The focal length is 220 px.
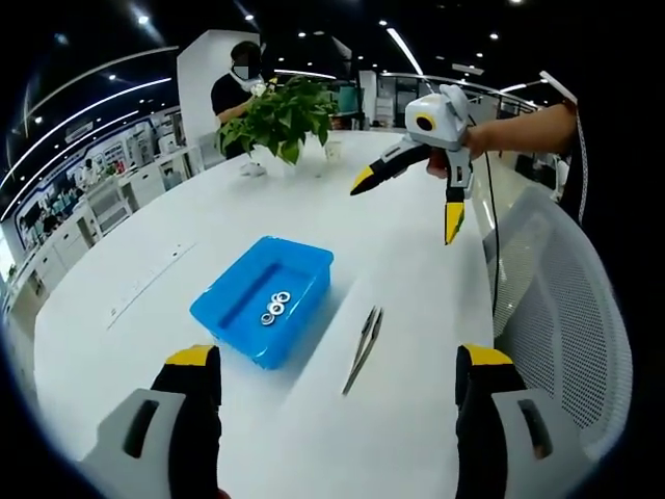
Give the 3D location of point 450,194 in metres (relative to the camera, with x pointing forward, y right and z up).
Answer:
(0.251, 0.146, 0.072)

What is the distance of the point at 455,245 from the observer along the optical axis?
37.7cm

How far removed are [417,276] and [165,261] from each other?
1.627 feet

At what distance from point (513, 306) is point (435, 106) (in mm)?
317

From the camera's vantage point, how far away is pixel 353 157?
2.857 ft

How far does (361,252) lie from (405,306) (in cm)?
13.0

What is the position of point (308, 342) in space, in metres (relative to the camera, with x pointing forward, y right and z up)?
(0.242, -0.034, -0.109)

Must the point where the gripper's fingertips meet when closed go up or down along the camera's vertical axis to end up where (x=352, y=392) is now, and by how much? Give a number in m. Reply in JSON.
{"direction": "down", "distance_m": 0.087}

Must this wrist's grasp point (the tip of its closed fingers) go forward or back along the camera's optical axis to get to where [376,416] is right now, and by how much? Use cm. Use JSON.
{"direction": "forward", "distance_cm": 5.3}

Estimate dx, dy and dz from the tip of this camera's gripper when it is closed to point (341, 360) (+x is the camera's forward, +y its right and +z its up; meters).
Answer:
(0.108, 0.001, -0.064)

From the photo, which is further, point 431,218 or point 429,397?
point 431,218

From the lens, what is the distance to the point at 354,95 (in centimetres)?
149.6

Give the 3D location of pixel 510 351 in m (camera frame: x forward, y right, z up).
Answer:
(0.218, 0.252, -0.147)

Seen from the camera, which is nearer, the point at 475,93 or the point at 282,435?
the point at 282,435

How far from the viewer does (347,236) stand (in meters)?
0.410

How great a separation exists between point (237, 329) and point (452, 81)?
22.997 ft

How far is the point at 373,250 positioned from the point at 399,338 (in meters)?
0.173

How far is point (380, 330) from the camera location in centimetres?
25.2

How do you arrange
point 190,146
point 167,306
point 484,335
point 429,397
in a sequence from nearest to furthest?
point 429,397 < point 484,335 < point 167,306 < point 190,146

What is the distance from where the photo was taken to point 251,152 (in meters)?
0.682

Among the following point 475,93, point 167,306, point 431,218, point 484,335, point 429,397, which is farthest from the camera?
point 475,93

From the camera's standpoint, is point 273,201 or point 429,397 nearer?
point 429,397

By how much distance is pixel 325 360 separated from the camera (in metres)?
0.224

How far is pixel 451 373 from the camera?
0.638 feet

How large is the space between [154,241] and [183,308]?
1.026 ft

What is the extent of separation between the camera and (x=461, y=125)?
8.12 inches

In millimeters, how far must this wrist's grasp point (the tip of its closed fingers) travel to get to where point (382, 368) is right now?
128
